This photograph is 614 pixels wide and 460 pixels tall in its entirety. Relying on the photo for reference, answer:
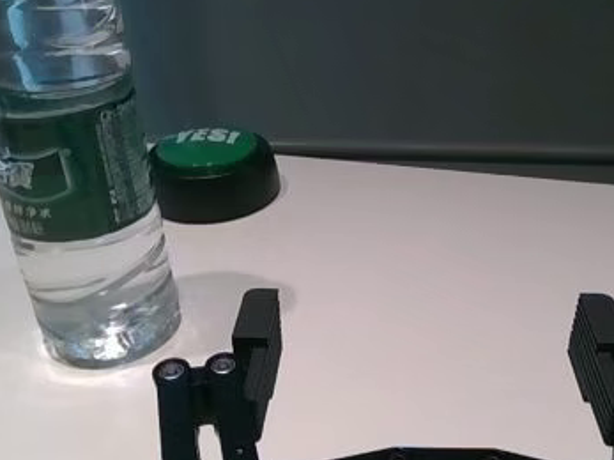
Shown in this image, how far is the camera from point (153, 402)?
0.996 ft

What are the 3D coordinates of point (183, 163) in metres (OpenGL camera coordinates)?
(-0.074, 0.040, -0.431)

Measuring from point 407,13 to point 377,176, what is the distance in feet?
1.747

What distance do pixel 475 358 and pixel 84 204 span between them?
0.180m

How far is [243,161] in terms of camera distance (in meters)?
0.430

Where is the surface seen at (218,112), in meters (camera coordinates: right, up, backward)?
(-0.132, 0.178, -1.074)

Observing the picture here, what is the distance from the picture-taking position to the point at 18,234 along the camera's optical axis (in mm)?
291

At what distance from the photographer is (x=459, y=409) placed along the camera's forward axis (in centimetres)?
28.7

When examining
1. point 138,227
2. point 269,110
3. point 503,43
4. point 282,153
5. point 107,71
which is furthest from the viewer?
point 269,110

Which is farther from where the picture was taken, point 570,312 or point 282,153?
point 282,153

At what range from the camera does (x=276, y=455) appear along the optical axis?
274 mm

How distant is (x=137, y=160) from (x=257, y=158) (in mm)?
151

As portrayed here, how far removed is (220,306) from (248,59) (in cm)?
71.9

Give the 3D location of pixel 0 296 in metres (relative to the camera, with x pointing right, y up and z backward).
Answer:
(-0.158, -0.035, -0.380)

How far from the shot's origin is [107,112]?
27.2 cm

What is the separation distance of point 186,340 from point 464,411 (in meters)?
0.134

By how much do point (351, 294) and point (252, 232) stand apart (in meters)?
0.087

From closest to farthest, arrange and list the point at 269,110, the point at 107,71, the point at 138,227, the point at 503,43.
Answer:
the point at 107,71 < the point at 138,227 < the point at 503,43 < the point at 269,110

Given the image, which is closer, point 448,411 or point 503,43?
point 448,411

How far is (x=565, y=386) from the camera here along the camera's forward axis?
29.3cm

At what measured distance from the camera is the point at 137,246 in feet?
0.996

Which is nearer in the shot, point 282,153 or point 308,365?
point 308,365

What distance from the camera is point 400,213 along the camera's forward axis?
0.431 meters
